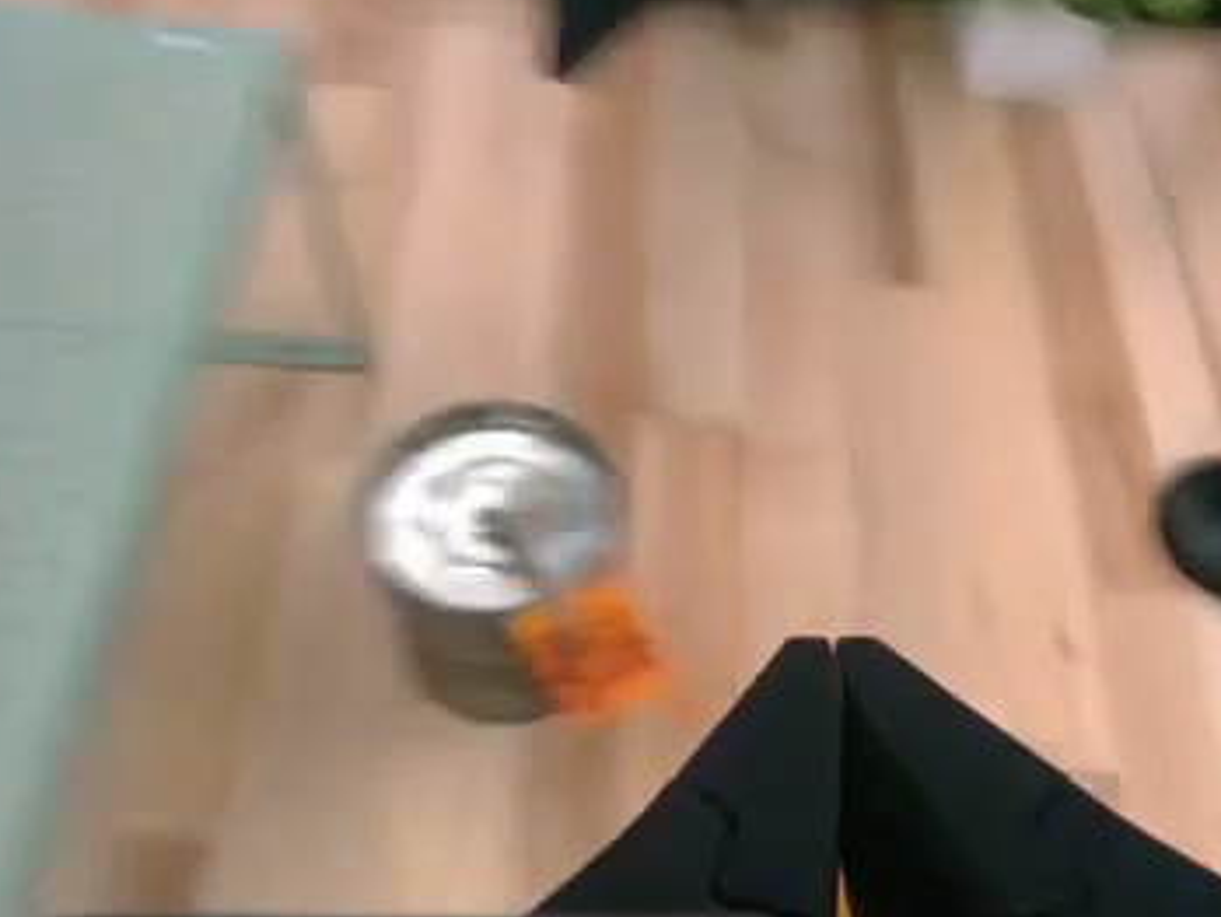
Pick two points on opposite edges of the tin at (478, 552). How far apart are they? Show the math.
True span ≈ 9.9 cm
Edges: (421, 679), (542, 412)
Span in pixels = √((542 − 421)² + (679 − 412)²) = 293 px
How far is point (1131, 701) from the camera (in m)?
0.43
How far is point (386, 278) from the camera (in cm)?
50.4
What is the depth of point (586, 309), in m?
0.51
